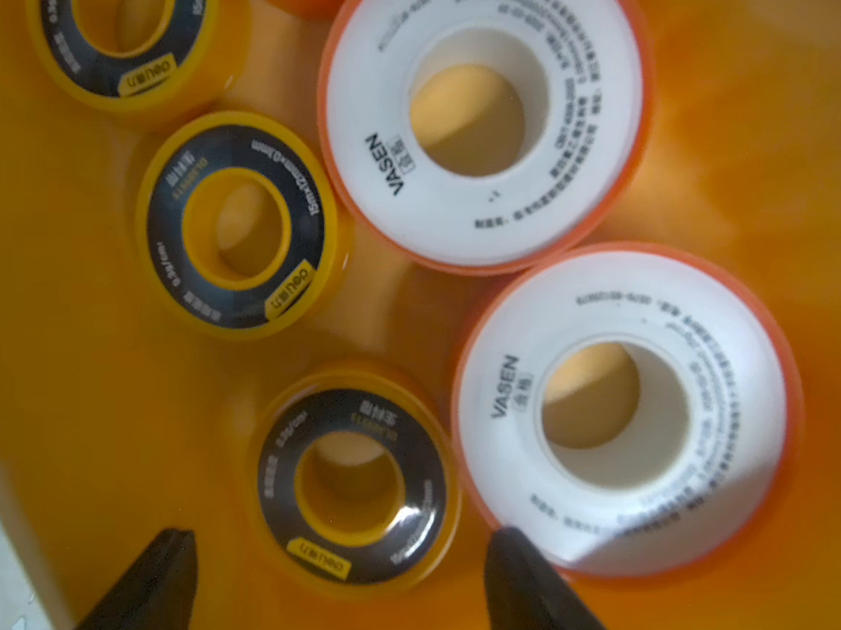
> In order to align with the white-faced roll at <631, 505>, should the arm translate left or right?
Right
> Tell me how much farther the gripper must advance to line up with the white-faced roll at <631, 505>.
1.0 cm
